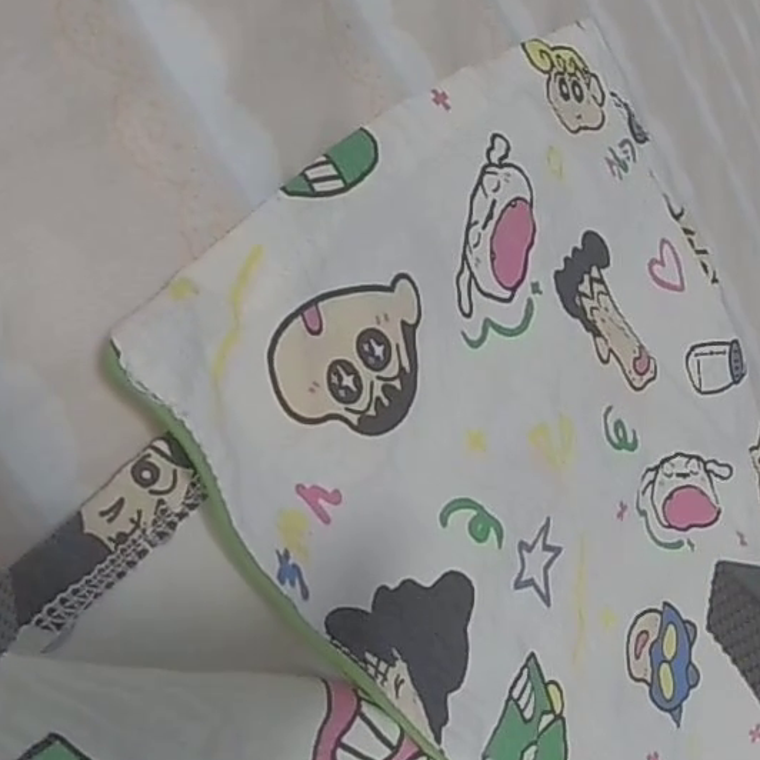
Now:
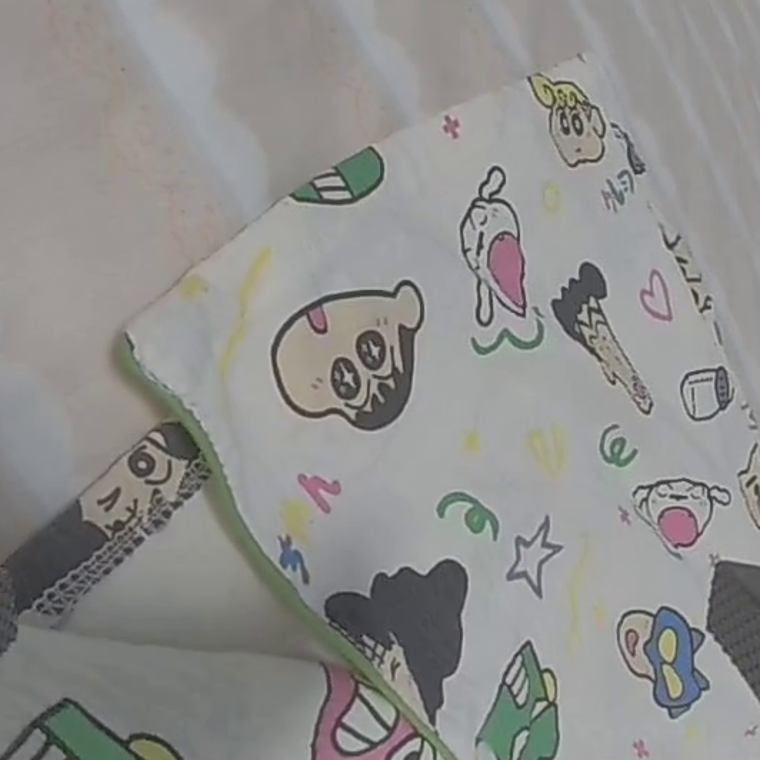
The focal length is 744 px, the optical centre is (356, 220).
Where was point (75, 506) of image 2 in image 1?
[76, 517]
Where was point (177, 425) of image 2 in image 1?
[170, 436]
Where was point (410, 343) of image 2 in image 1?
[413, 340]
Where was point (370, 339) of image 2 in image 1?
[371, 337]
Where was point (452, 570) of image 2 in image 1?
[457, 582]
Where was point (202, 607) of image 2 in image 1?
[197, 627]
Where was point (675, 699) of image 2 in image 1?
[669, 698]
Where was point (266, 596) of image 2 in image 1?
[264, 612]
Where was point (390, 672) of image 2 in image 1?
[394, 689]
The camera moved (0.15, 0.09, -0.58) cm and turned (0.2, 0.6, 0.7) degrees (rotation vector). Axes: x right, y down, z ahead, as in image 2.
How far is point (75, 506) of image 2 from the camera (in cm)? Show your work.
Same point in image 1: (76, 517)
Lens distortion: too large to triangulate
Depth by eye ≈ 13.8 cm
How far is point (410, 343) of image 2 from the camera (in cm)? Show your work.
Same point in image 1: (413, 340)
Lens distortion: small
Corrected for the turn = (413, 340) rotated by (-0.2, -0.6, -0.7) degrees = (407, 342)
Shift in x = 407 - 410 = -3 px, too small to triangulate
Depth by eye ≈ 20.9 cm
